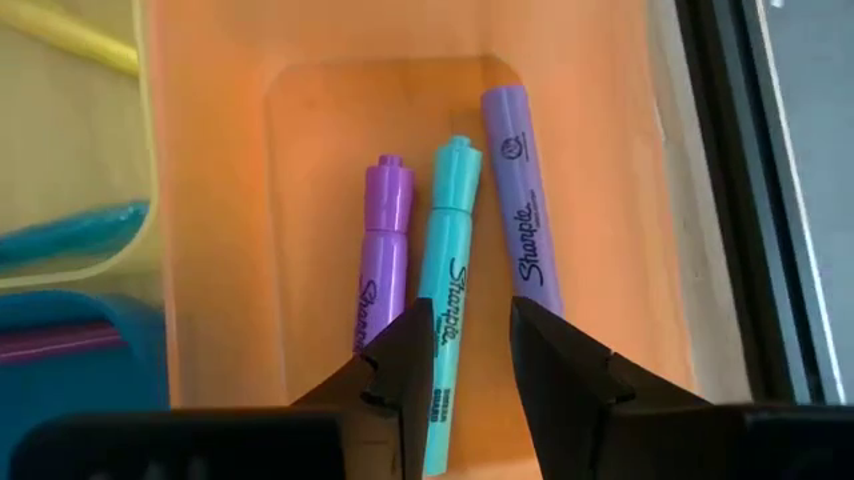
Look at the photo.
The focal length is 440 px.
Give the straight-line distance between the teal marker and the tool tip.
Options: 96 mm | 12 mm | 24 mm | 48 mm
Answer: 48 mm
